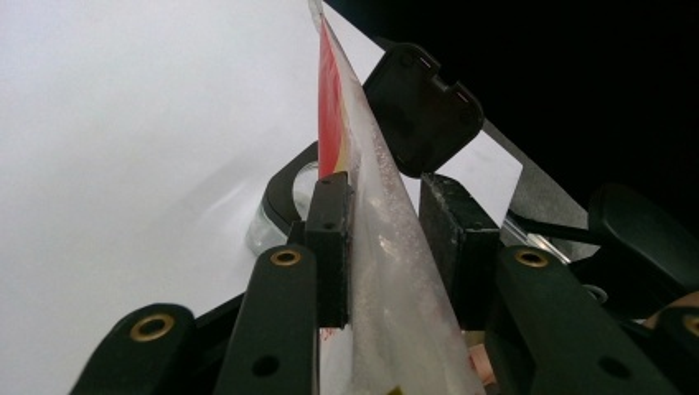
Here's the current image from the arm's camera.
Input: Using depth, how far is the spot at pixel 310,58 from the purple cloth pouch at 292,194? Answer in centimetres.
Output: I'd need a view that shows the purple cloth pouch, and this one doesn't.
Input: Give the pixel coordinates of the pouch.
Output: 388,272
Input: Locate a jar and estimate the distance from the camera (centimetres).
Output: 289,193, 21.7 cm
